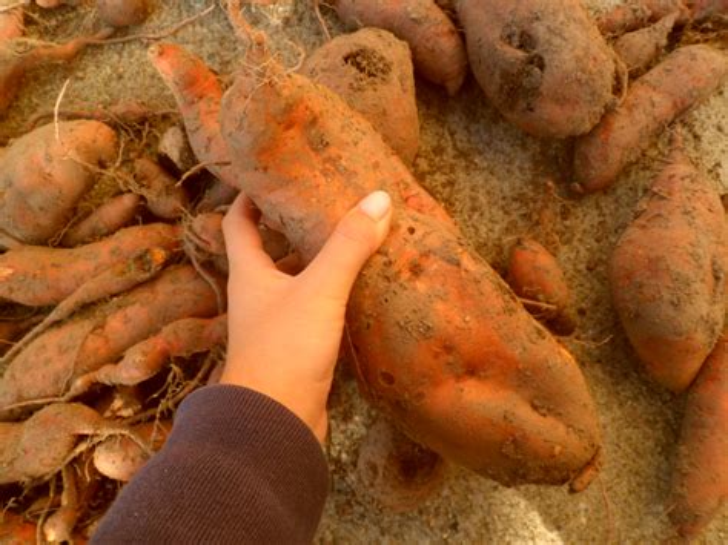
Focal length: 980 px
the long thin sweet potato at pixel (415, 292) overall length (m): 0.26
